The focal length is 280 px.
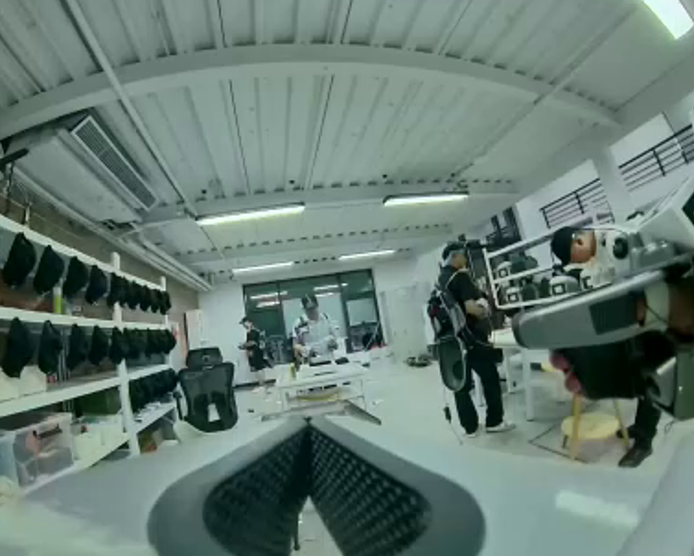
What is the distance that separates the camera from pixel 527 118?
2.390m

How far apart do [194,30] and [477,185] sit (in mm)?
3752

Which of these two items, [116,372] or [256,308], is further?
[256,308]

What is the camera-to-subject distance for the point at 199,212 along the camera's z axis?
2.881 metres

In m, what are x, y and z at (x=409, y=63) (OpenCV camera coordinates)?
(0.442, -1.347, 1.519)

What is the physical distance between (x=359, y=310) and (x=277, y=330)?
1.613m

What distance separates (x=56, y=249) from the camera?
102.1 cm

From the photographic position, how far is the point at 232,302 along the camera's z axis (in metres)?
5.016

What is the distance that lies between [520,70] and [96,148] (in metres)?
3.232

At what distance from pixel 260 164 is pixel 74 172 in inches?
65.59

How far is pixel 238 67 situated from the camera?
124.8cm

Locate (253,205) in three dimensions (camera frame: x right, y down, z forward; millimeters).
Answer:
(-1064, -848, 3010)

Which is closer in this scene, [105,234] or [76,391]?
[76,391]

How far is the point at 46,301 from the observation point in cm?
123.0

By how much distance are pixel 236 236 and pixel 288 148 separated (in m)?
2.176

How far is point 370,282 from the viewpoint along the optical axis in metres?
5.482

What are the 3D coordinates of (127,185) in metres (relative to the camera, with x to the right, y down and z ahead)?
(-1.796, -0.795, 1.807)

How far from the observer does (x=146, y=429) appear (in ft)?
6.692

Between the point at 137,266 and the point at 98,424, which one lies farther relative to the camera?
the point at 137,266

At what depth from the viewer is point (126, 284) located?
1769 mm

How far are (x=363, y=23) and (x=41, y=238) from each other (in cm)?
221.5

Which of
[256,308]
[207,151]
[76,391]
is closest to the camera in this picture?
[76,391]

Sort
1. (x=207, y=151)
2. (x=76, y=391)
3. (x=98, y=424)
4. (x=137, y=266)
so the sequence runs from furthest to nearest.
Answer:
(x=137, y=266) > (x=207, y=151) > (x=98, y=424) > (x=76, y=391)
